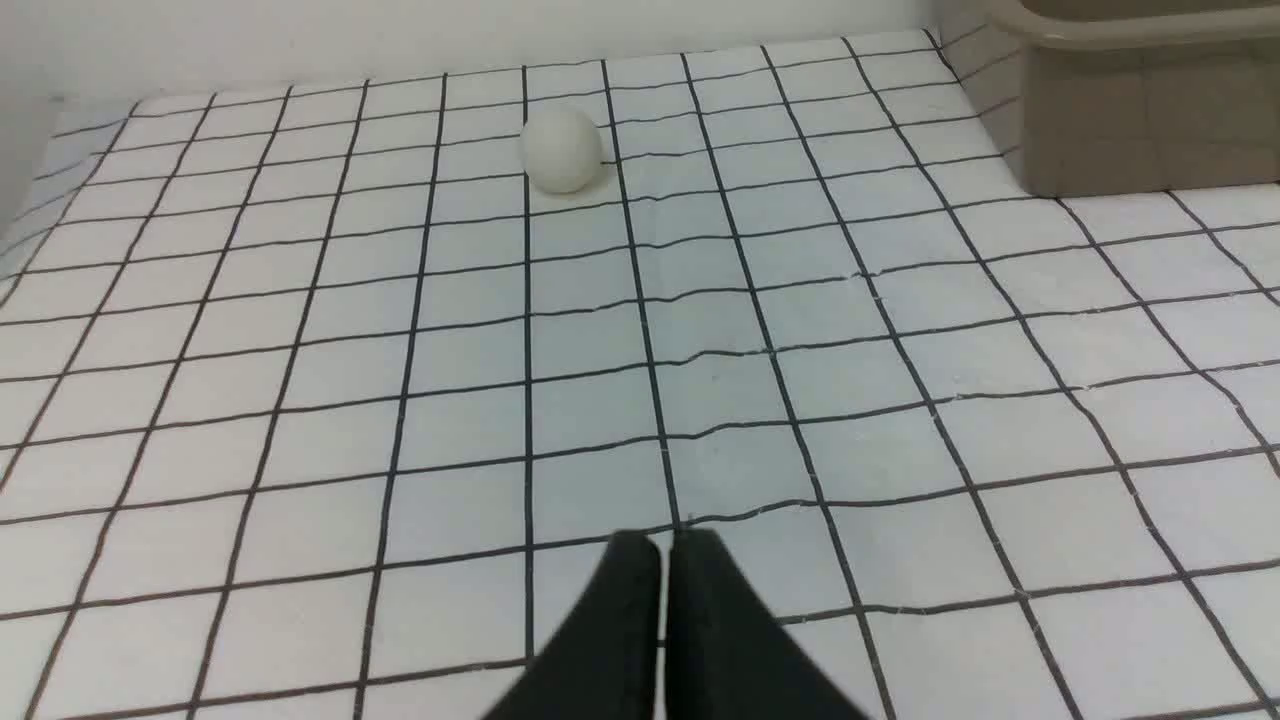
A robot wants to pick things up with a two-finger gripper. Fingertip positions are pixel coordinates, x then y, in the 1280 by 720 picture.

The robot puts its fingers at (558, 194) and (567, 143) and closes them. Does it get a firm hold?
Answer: Yes

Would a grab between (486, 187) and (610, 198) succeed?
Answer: No

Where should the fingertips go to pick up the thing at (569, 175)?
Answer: [[501, 165], [626, 167]]

